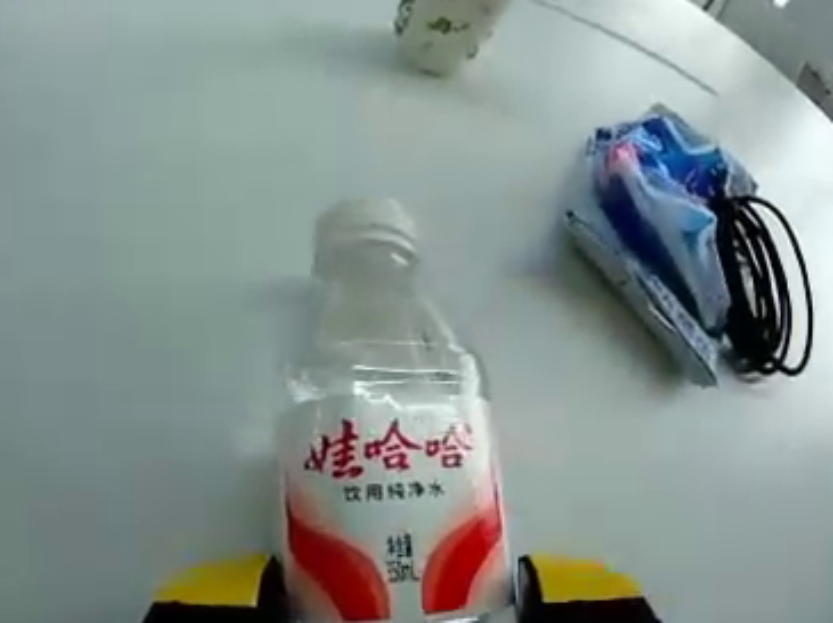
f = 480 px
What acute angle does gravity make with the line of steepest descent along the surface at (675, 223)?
18 degrees

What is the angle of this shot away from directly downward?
34 degrees

